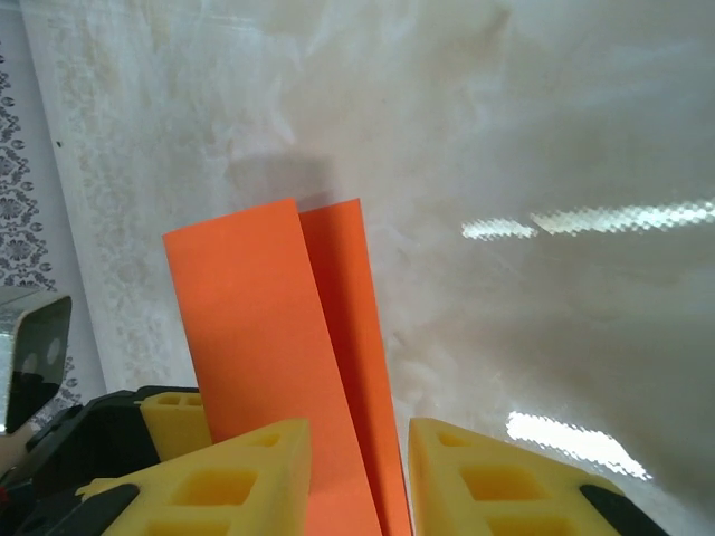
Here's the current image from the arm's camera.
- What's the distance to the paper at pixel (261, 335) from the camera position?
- 15.1cm
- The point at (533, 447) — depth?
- 10.5cm
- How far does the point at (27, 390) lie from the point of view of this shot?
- 14.0cm
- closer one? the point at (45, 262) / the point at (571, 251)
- The point at (571, 251)
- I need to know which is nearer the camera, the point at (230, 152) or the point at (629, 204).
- The point at (629, 204)
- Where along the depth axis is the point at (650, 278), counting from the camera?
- 7.9cm
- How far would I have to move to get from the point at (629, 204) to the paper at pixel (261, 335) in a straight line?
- 11.5cm
